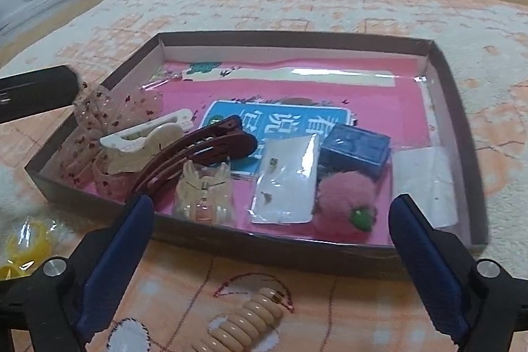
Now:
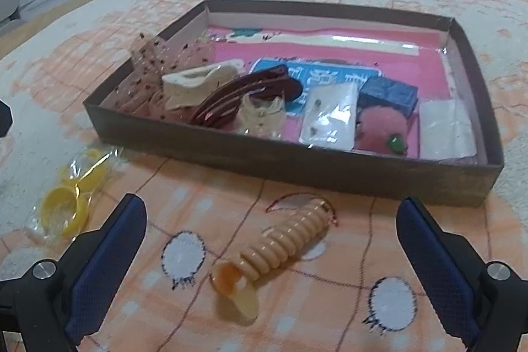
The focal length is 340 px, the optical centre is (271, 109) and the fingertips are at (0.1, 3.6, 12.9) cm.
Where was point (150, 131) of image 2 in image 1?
[92, 201]
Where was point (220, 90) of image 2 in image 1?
[163, 152]
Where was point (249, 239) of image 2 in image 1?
[195, 330]
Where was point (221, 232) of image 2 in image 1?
[167, 321]
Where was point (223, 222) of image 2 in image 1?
[168, 309]
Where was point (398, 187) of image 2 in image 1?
[362, 267]
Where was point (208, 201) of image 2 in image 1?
[153, 284]
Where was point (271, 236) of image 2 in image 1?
[219, 327]
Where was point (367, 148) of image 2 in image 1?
[326, 225]
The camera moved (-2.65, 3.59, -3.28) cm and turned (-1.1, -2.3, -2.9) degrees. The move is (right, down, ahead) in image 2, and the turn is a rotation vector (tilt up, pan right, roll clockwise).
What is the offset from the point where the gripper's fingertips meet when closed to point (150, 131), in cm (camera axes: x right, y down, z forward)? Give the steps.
In image 1: (92, 201)
Lens distortion: too large to triangulate
Depth by eye ≈ 22.9 cm
Right of the camera ≈ -8.5 cm
Down from the camera ≈ 1.6 cm
From the fingertips = (right, down, depth) − fingertips = (-8.5, 1.6, 22.9) − (0.1, 3.6, 12.9) = (-8.6, -2.0, 10.0) cm
Would closing now pinch that exact spot? no
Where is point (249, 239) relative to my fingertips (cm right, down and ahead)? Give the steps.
In image 1: (195, 330)
Lens distortion: too large to triangulate
Depth by eye ≈ 18.2 cm
Right of the camera ≈ -1.2 cm
Down from the camera ≈ 7.3 cm
From the fingertips = (right, down, depth) − fingertips = (-1.2, 7.3, 18.2) − (0.1, 3.6, 12.9) = (-1.3, 3.7, 5.3) cm
Would closing now pinch that exact spot? no
